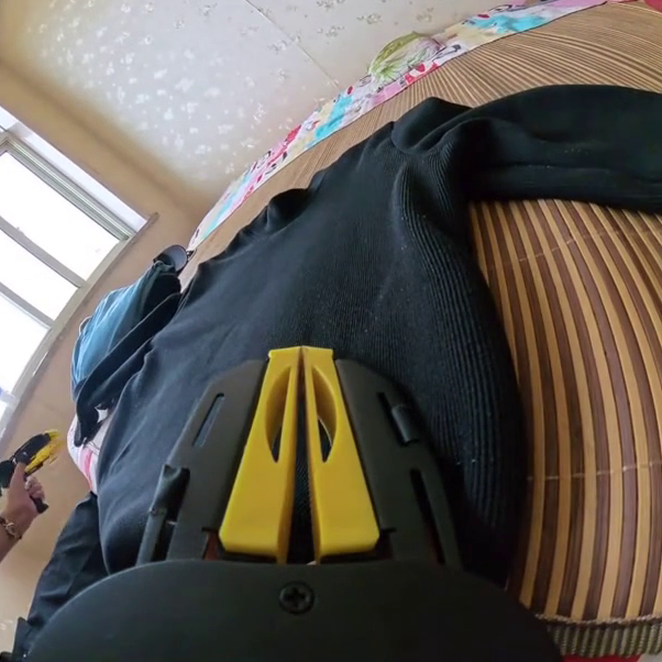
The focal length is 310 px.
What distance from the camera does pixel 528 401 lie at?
0.096m

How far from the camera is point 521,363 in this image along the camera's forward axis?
0.347ft

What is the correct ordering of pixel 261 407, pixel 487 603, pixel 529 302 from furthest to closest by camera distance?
pixel 529 302
pixel 261 407
pixel 487 603

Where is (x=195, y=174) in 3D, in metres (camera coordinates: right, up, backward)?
(-0.802, 0.979, -1.649)

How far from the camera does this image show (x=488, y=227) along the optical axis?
0.524ft

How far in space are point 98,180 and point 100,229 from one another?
0.316 metres

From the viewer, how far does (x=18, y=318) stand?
1.120 m

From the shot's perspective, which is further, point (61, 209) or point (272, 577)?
point (61, 209)

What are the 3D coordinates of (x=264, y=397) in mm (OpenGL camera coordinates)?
(-20, -21, -92)

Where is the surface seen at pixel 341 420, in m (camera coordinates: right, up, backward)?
(0.003, -0.026, -0.086)

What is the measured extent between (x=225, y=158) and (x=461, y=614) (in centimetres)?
192.7

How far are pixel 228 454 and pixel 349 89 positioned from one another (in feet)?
4.943

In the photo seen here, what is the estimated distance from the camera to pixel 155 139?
1.461 meters

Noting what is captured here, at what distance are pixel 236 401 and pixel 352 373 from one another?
0.040 metres

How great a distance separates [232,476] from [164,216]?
6.895 feet

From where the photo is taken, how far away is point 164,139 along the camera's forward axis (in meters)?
1.461

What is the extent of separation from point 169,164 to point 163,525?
2117mm

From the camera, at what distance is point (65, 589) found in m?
0.244

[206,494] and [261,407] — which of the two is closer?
[206,494]

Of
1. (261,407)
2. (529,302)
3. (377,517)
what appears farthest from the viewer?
(529,302)

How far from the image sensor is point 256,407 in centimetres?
8.9

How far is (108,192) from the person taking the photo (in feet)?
4.859

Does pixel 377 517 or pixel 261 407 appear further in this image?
pixel 261 407
